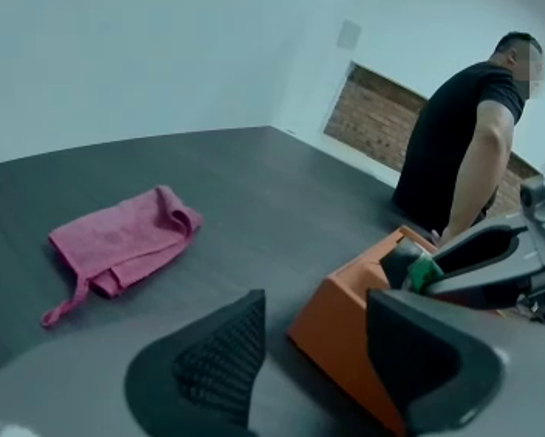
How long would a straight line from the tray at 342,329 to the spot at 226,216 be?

225 mm

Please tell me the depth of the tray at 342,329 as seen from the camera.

167 mm

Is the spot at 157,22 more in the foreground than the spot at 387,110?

Yes

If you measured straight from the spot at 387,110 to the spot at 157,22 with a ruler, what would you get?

1825 mm

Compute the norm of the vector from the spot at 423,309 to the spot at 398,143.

2020 mm

